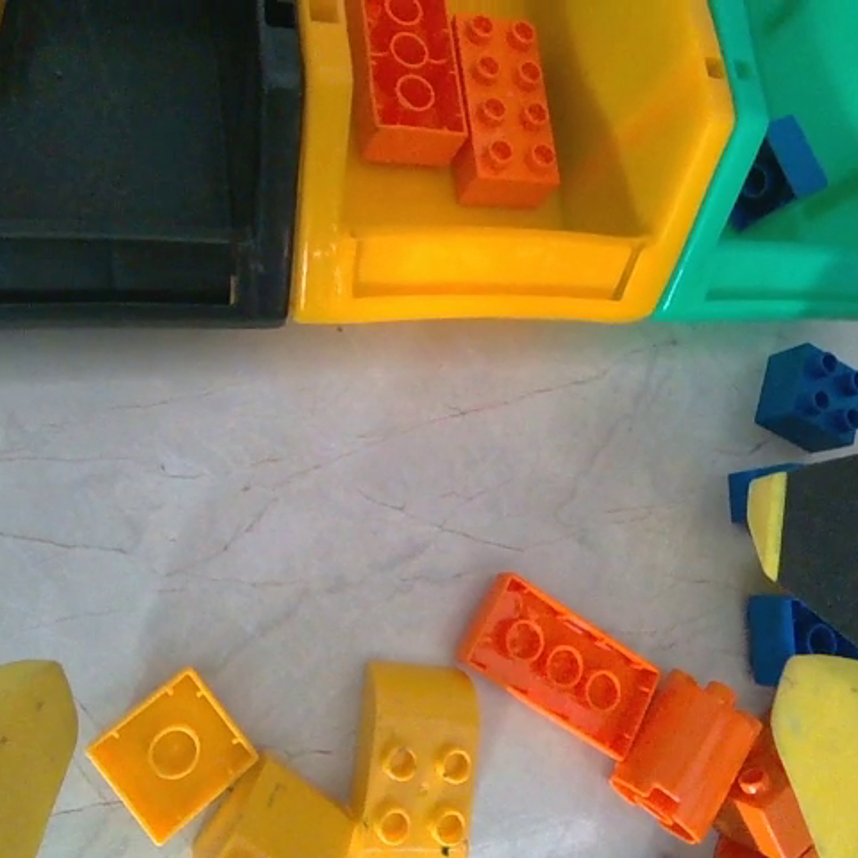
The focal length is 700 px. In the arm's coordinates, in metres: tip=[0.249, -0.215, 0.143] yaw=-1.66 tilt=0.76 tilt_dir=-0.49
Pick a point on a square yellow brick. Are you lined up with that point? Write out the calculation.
Square yellow brick: pixel (170, 758)
Spot straight below the gripper: (274, 644)
Offset right in the image ≈ -0.028 m
Offset up in the image ≈ -0.028 m
Image right, in the arm's axes = (cos(yaw), sin(yaw)) = (cos(-1.66), sin(-1.66)) = (-0.089, -0.996)
Image up, in the arm's axes = (-sin(yaw), cos(yaw)) = (0.996, -0.089)
Move = offset right · image right + offset up · image up = -0.028 · (-0.089, -0.996) + (-0.028) · (0.996, -0.089) = (-0.025, 0.030) m
Goal = tip + move = (0.249, -0.215) + (-0.025, 0.030) = (0.224, -0.185) m
Length of the move = √((-0.025)² + 0.030²) = 0.039 m
Lined up (within 0.02 m)? 0.039 ≥ 0.02, so no
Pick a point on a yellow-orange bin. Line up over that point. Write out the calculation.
Yellow-orange bin: pixel (388, 249)
Spot straight below the gripper: (274, 644)
Offset right in the image ≈ 0.019 m
Offset up in the image ≈ 0.106 m
Image right, in the arm's axes = (cos(yaw), sin(yaw)) = (cos(-1.66), sin(-1.66)) = (-0.089, -0.996)
Image up, in the arm's axes = (-sin(yaw), cos(yaw)) = (0.996, -0.089)
Move = offset right · image right + offset up · image up = 0.019 · (-0.089, -0.996) + 0.106 · (0.996, -0.089) = (0.104, -0.028) m
Goal = tip + move = (0.249, -0.215) + (0.104, -0.028) = (0.353, -0.243) m
Length of the move = √(0.104² + (-0.028)²) = 0.108 m
Lined up already (within 0.02 m)? 0.108 ≥ 0.02, so no
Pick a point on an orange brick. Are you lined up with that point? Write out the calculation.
Orange brick: pixel (696, 740)
Spot straight below the gripper: (274, 644)
Offset right in the image ≈ 0.125 m
Offset up in the image ≈ -0.031 m
Image right, in the arm's axes = (cos(yaw), sin(yaw)) = (cos(-1.66), sin(-1.66)) = (-0.089, -0.996)
Image up, in the arm's axes = (-sin(yaw), cos(yaw)) = (0.996, -0.089)
Move = offset right · image right + offset up · image up = 0.125 · (-0.089, -0.996) + (-0.031) · (0.996, -0.089) = (-0.042, -0.122) m
Goal = tip + move = (0.249, -0.215) + (-0.042, -0.122) = (0.207, -0.337) m
Length of the move = √((-0.042)² + (-0.122)²) = 0.129 m
Lined up (within 0.02 m)? 0.129 ≥ 0.02, so no
